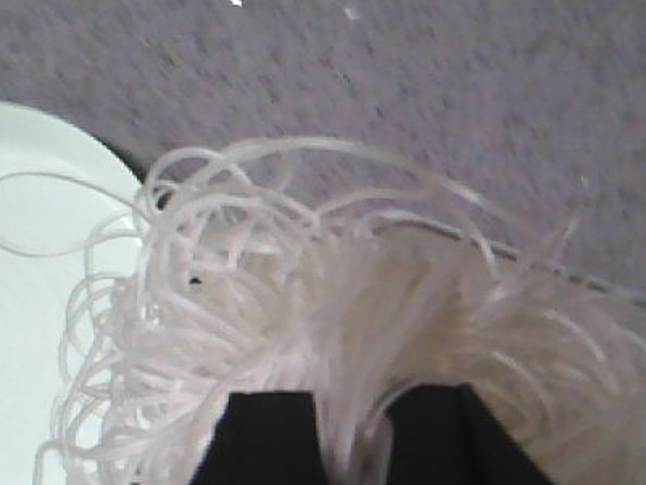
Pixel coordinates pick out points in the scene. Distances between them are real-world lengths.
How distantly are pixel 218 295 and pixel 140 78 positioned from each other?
0.650 ft

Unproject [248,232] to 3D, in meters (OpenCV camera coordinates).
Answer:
(-0.017, -0.002, 0.185)

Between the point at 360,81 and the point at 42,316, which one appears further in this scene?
the point at 360,81

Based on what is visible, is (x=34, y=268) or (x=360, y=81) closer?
(x=34, y=268)

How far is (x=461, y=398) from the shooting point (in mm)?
110

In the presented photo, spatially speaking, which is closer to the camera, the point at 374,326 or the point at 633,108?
the point at 374,326

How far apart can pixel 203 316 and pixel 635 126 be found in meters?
0.23

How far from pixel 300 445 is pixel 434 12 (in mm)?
289

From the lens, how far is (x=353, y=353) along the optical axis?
0.13 meters

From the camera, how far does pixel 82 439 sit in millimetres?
281

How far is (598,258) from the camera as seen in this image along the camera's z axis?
0.30 metres

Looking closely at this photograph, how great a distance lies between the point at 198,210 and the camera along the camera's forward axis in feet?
0.68

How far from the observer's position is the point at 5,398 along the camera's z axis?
290 millimetres

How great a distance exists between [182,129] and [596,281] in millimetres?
177

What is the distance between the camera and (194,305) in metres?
0.18

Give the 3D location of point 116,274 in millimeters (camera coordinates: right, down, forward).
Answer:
(-79, 12, 304)

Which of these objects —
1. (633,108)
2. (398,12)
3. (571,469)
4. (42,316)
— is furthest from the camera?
(398,12)

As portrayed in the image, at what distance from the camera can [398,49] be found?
0.35m

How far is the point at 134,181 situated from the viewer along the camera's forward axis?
302 millimetres

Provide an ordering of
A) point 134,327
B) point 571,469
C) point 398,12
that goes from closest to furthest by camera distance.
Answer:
point 571,469 < point 134,327 < point 398,12

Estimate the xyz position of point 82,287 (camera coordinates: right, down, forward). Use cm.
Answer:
(-9.1, 1.7, 30.3)
